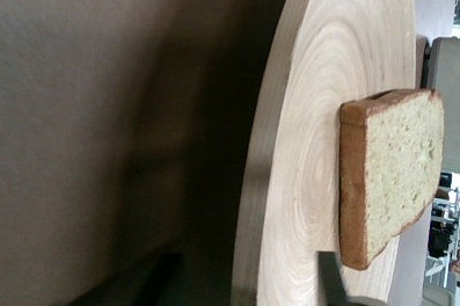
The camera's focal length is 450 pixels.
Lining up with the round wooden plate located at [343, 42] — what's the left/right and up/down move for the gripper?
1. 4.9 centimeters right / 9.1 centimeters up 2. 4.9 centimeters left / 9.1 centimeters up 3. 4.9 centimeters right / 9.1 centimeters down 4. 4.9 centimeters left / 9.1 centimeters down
1. 4.9 centimeters right / 9.1 centimeters up
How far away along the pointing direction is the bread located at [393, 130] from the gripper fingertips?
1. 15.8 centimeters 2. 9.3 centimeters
1. 15.8 centimeters
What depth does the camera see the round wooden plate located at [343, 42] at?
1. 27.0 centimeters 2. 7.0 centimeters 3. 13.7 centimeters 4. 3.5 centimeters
1. 27.0 centimeters
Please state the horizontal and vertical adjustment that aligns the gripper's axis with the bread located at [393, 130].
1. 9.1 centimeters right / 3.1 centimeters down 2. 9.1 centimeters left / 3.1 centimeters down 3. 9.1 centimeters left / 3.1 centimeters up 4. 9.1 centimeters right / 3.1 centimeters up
4. 9.1 centimeters right / 3.1 centimeters up
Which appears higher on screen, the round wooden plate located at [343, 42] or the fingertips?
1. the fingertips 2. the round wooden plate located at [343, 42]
2. the round wooden plate located at [343, 42]
